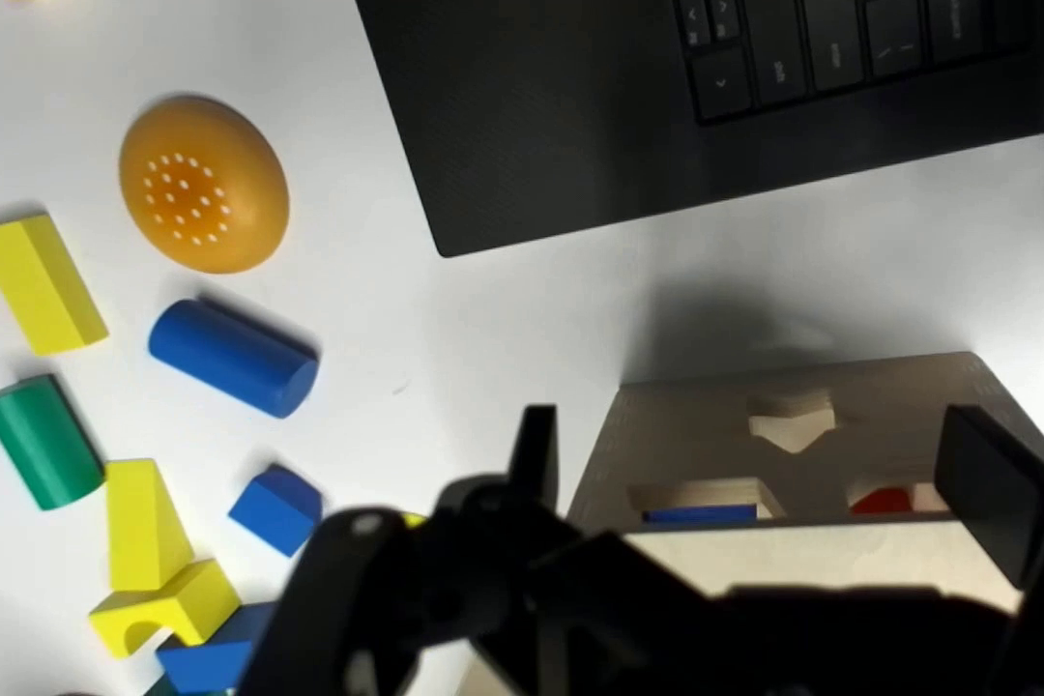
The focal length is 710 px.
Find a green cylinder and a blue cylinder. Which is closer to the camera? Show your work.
Green cylinder: at (44, 445), depth: about 33.5 cm
Blue cylinder: at (233, 357), depth: about 29.3 cm
Comparison: 29.3 < 33.5
Closer to the camera: blue cylinder
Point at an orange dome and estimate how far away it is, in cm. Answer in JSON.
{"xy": [203, 185], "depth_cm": 27.2}
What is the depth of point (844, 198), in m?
0.26
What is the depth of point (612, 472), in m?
0.23
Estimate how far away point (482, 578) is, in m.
0.11
